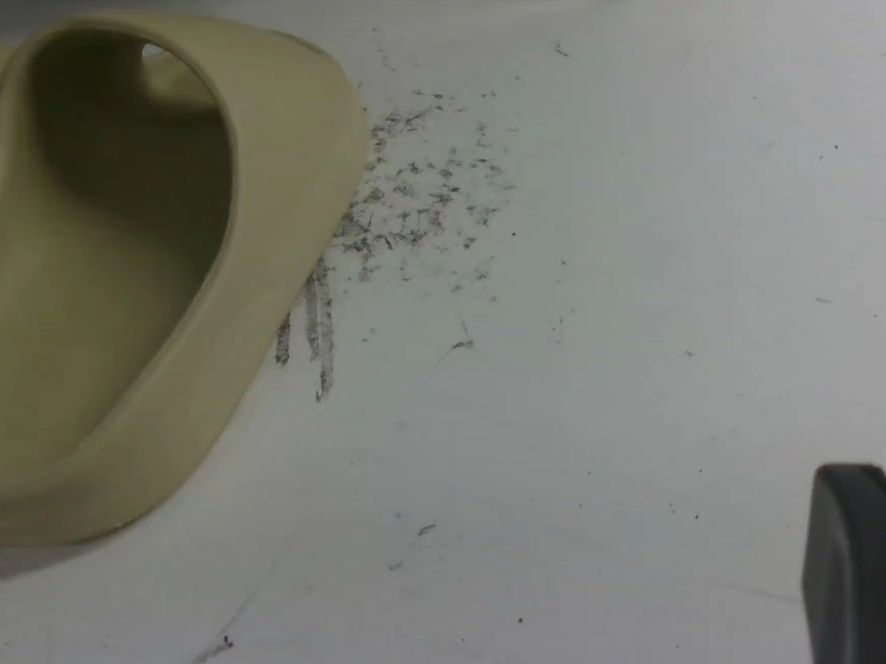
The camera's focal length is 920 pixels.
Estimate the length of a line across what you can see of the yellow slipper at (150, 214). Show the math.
Actual size ≈ 17.7 cm
Opposite edges: (31, 544), (221, 20)
Size in pixels = √((221 - 31)² + (544 - 20)²) = 557 px
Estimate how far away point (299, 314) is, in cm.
33.1
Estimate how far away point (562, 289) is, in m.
0.327
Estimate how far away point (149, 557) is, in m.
0.265
